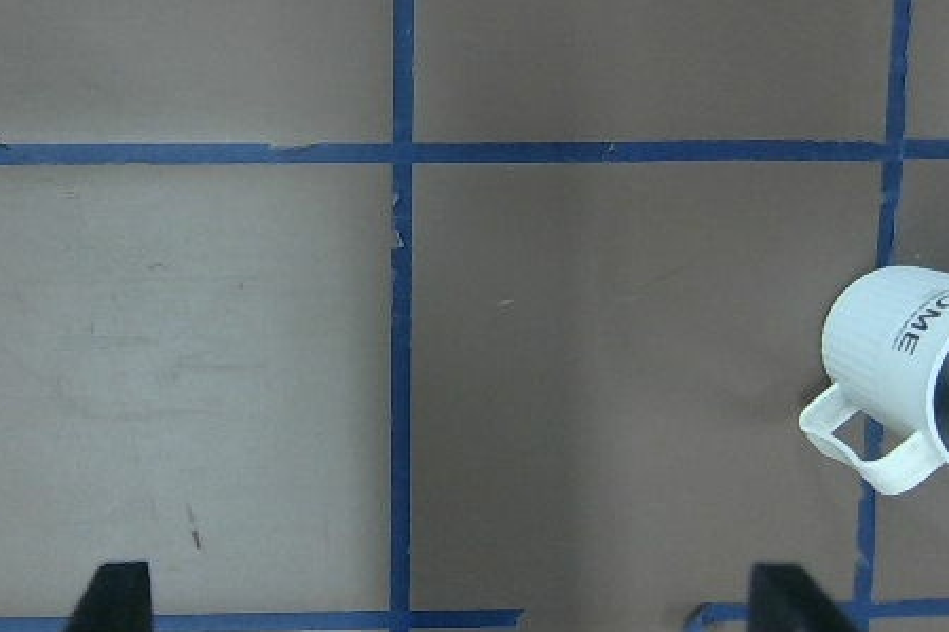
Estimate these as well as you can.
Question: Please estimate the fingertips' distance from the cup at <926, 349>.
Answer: Around 327 mm to the cup at <926, 349>.

